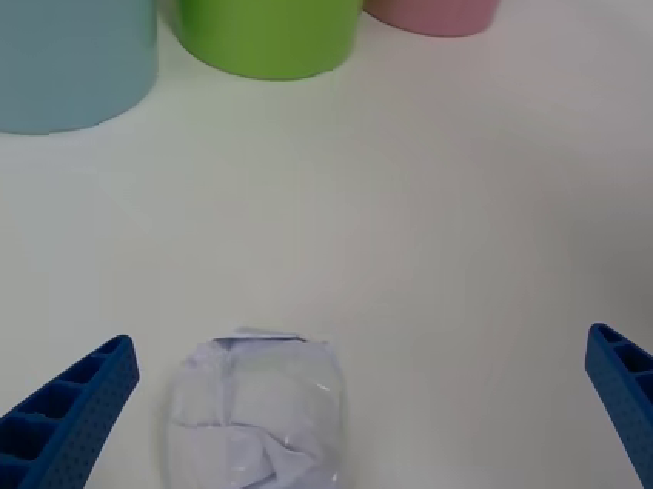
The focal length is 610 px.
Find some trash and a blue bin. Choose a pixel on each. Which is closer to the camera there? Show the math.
Trash: pixel (254, 442), depth ≈ 20.7 cm
Blue bin: pixel (77, 22), depth ≈ 34.5 cm
Comparison: 20.7 < 34.5
Closer: trash
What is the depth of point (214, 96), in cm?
44.0
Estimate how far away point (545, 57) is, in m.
0.563
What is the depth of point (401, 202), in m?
0.384
